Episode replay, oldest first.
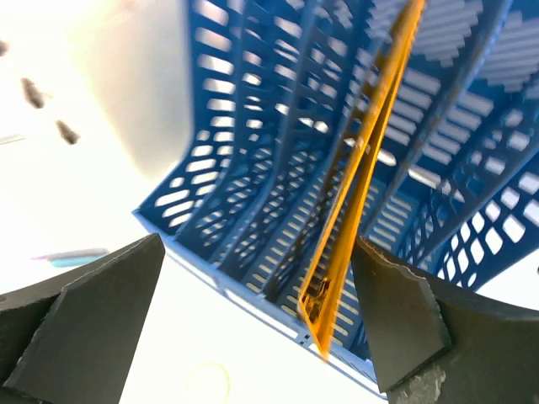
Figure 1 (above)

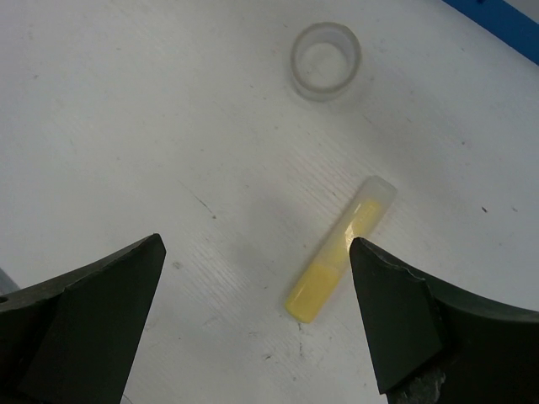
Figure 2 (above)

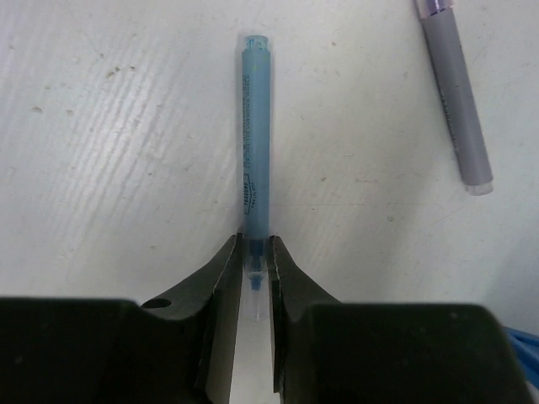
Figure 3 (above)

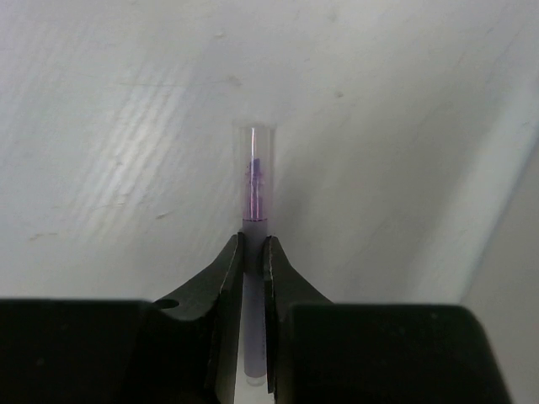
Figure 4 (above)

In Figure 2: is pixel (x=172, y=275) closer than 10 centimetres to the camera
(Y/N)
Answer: N
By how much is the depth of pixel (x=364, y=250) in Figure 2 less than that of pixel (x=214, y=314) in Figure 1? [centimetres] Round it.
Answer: 28 centimetres
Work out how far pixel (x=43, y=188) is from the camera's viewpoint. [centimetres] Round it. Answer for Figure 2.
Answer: 26 centimetres
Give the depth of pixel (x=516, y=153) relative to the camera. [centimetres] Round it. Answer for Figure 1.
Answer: 21 centimetres
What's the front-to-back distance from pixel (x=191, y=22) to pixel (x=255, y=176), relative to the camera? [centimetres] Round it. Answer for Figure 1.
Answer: 17 centimetres
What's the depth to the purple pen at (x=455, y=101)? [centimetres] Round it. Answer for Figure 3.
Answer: 14 centimetres
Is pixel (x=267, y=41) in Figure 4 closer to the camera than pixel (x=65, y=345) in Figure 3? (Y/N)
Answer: N
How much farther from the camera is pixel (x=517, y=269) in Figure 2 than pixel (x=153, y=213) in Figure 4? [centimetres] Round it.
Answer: 10 centimetres
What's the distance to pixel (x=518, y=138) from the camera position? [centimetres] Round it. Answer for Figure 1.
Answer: 22 centimetres
